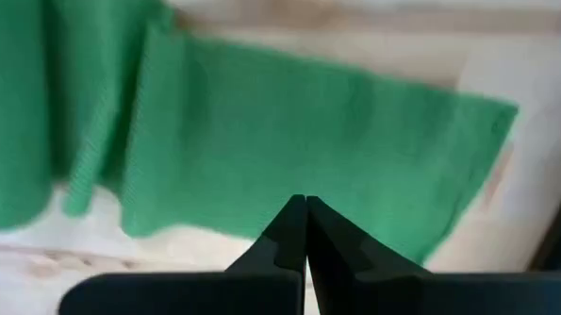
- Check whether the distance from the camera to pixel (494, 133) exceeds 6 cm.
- yes
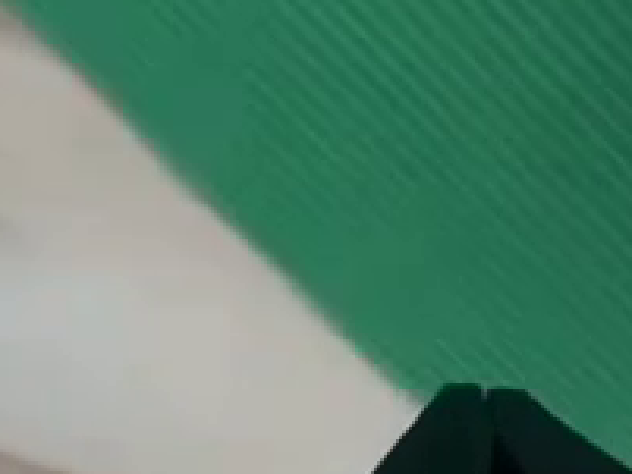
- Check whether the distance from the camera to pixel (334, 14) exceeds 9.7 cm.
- yes
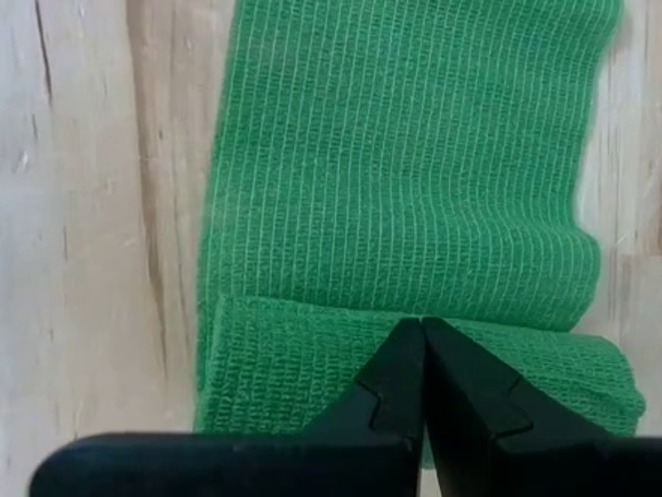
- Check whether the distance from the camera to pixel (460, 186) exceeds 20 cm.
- no
